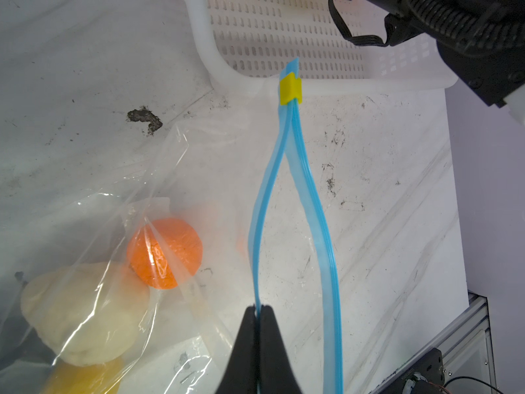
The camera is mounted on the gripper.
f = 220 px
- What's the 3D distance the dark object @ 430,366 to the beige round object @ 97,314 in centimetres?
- Roughly 56.1 centimetres in a straight line.
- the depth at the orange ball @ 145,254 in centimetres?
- Maybe 20.1 centimetres.
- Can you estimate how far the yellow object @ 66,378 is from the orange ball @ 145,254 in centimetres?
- Looks like 10.8 centimetres.
